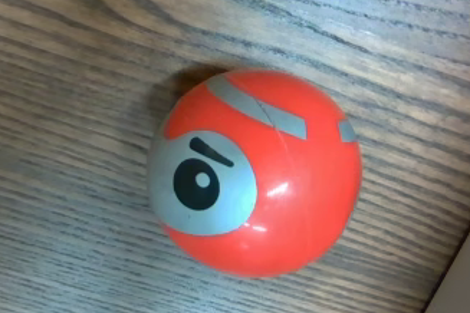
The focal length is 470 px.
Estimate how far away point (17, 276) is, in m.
0.184
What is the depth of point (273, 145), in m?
0.107
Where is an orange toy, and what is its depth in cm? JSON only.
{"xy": [253, 162], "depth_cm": 10.7}
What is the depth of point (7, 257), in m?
0.181
